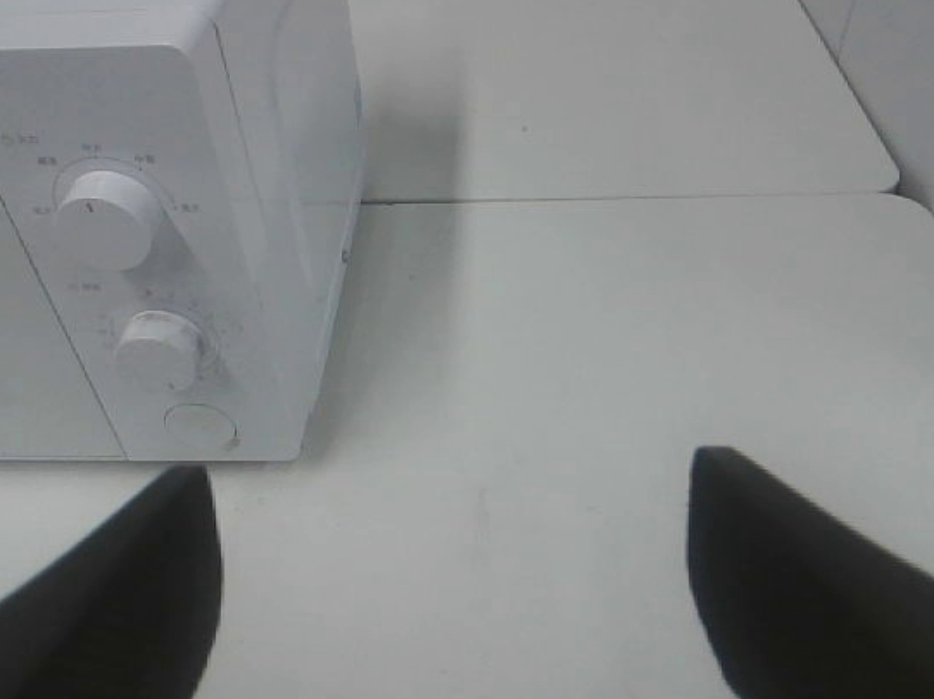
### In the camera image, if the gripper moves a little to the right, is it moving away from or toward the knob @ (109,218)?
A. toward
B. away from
B

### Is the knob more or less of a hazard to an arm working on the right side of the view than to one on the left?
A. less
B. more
A

